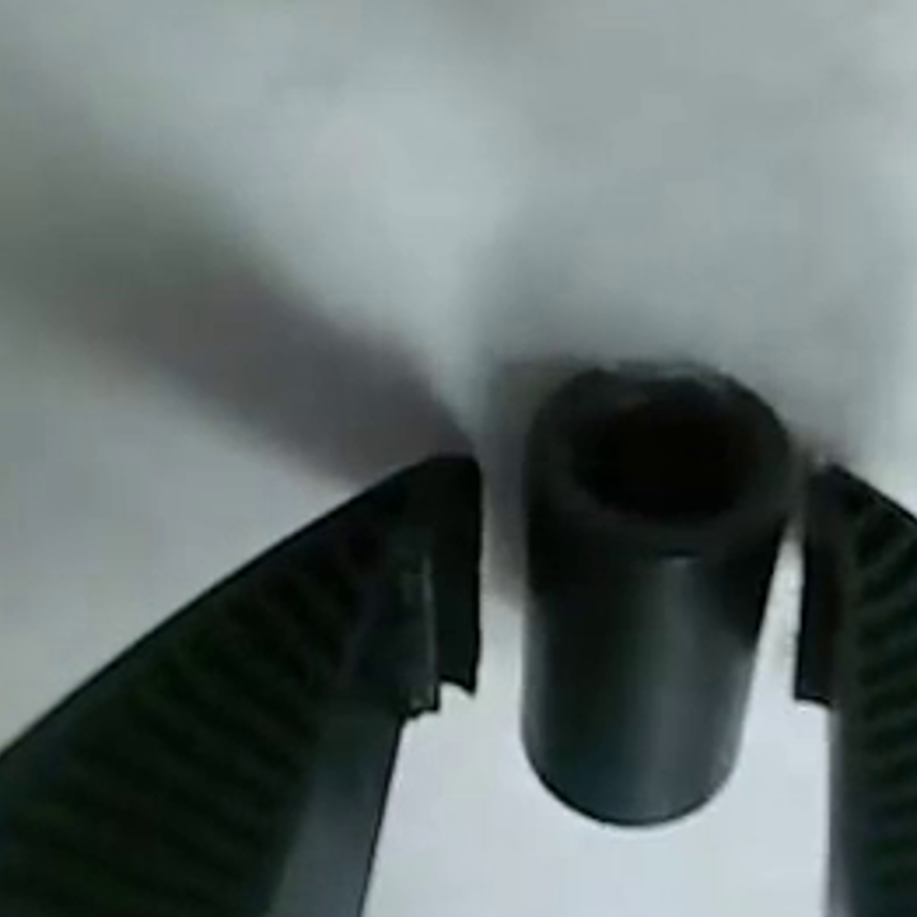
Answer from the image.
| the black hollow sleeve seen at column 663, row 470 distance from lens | 13.2 centimeters |
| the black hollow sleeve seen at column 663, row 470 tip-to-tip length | 4.0 centimeters |
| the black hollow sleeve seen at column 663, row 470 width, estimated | 1.9 centimeters |
